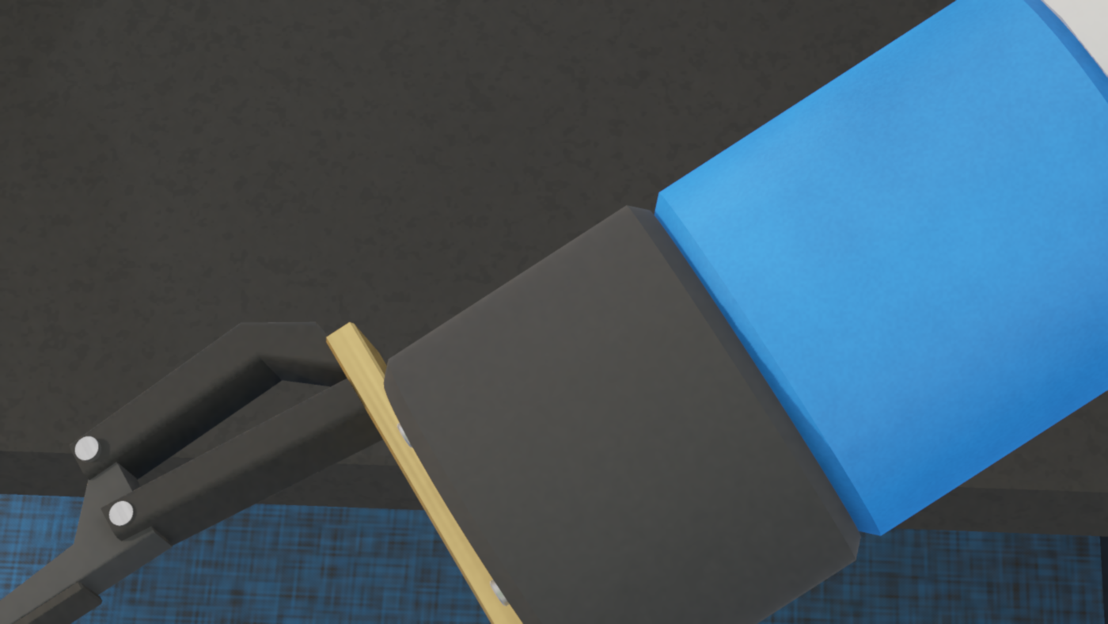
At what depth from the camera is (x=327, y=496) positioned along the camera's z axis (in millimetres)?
910

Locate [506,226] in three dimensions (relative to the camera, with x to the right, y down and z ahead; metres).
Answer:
(-0.015, -0.027, 0.937)

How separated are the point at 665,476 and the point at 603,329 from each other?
0.087 feet

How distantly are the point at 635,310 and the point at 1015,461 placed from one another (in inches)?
16.07

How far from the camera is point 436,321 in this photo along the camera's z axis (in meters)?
0.92

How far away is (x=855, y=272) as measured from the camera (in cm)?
49.7

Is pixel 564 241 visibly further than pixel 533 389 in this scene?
Yes

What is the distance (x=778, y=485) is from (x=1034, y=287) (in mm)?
53

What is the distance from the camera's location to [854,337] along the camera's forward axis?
1.629 feet

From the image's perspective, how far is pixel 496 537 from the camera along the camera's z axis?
0.50 m

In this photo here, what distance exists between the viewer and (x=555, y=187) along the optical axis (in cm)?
94.5

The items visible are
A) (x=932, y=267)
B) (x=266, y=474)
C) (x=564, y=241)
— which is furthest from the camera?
(x=564, y=241)

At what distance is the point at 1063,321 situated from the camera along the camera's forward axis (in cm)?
50.1

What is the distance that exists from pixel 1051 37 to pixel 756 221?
0.06 meters

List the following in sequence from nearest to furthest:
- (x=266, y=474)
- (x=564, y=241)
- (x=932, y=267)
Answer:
(x=932, y=267) → (x=266, y=474) → (x=564, y=241)

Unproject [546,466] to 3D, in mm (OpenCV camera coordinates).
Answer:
(-1, 25, 497)

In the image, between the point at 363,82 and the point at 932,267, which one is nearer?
the point at 932,267

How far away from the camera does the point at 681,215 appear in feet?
1.68

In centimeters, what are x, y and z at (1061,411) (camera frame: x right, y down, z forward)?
(8.7, 1.7, 51.9)

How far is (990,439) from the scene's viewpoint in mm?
513

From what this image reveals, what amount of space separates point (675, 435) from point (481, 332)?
0.04 meters

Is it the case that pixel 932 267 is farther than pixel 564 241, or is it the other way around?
pixel 564 241
